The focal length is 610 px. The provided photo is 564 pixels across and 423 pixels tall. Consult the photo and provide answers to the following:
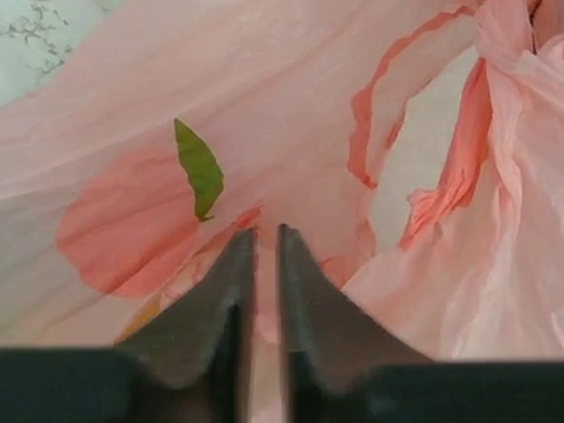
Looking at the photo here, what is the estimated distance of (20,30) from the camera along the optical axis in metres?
0.342

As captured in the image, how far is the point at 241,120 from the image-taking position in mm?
228

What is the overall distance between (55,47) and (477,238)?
28.1 centimetres

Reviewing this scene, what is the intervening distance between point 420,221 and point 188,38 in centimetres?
9.9

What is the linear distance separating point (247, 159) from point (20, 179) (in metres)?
0.086

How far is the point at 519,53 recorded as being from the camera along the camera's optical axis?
0.156 metres

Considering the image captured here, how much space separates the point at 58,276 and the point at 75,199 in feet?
0.112

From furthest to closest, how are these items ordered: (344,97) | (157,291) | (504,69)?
(157,291)
(344,97)
(504,69)

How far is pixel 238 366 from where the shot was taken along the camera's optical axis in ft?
0.361

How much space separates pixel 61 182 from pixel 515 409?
0.714 ft

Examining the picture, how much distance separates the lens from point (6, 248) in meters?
0.236

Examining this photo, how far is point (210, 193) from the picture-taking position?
0.803 ft

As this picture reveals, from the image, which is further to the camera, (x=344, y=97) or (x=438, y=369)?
(x=344, y=97)

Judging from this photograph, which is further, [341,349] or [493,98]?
[493,98]

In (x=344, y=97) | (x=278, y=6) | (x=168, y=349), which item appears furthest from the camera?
(x=344, y=97)

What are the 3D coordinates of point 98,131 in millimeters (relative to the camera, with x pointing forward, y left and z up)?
(221, 67, 29)

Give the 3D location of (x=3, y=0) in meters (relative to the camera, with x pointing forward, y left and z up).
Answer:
(0.341, 0.162, 0.122)

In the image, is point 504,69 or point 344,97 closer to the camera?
point 504,69

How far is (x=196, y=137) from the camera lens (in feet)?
0.750

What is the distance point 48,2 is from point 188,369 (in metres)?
0.337

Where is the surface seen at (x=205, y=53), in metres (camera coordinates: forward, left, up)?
(0.208, 0.027, 0.055)

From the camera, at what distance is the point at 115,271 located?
0.247 meters

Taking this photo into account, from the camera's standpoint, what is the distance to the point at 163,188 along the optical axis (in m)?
0.239
